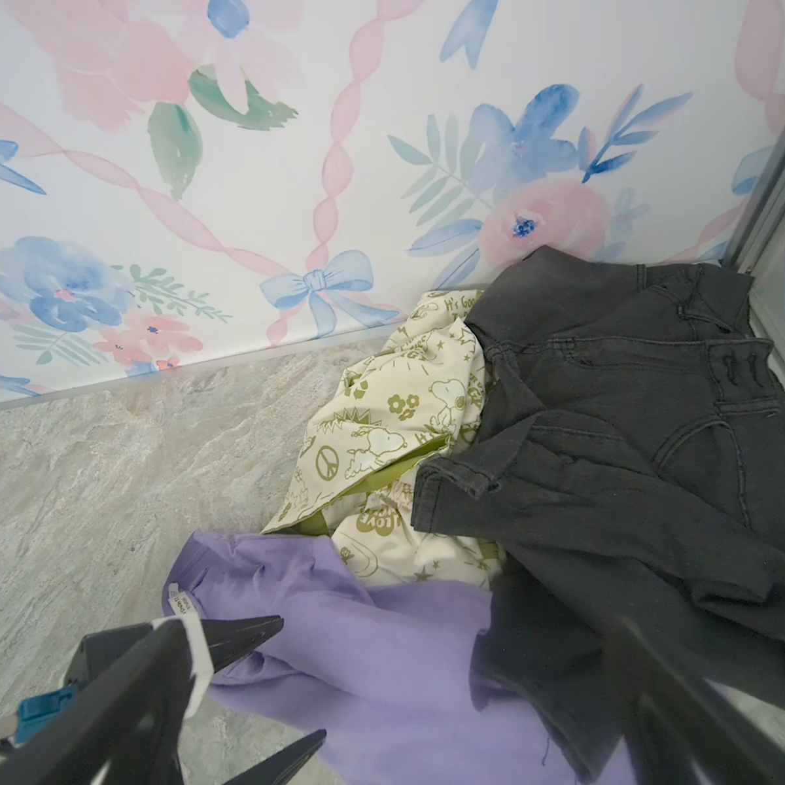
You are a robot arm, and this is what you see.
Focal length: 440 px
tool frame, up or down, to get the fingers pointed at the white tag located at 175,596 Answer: Down.
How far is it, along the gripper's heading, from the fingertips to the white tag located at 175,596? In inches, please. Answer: Approx. 9.9 inches.
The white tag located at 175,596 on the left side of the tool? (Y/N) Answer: Y
